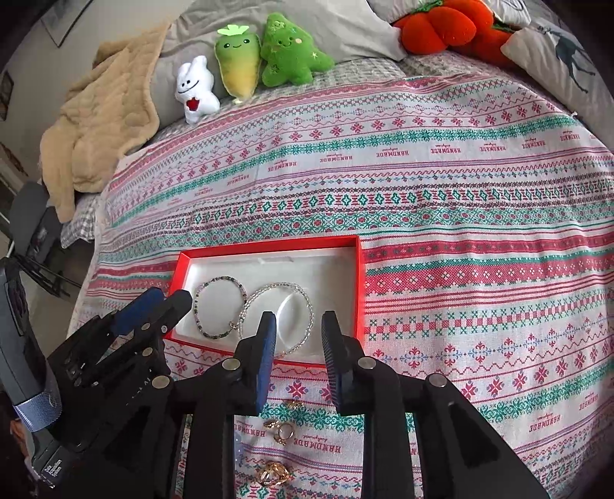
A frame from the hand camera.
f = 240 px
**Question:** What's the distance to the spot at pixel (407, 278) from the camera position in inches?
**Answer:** 7.5 in

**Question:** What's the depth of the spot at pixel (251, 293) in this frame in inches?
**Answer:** 7.8 in

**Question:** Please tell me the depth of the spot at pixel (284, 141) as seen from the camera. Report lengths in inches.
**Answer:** 11.8 in

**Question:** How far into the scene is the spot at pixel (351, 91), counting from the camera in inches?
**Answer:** 11.5 in

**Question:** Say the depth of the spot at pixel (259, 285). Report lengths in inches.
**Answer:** 7.8 in

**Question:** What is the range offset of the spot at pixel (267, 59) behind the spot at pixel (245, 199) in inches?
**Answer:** 4.2 in

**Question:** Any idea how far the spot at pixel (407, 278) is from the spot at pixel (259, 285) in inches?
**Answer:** 5.0 in

